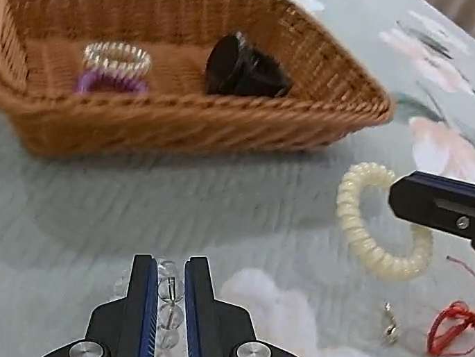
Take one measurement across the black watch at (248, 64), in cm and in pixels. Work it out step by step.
Actual size ≈ 5.6 cm
Edges: (207, 63), (281, 66)
Apparent size = √((281 − 207)² + (66 − 63)²) = 74 px
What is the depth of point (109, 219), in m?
0.227
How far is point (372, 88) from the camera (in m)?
0.305
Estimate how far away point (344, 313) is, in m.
0.221
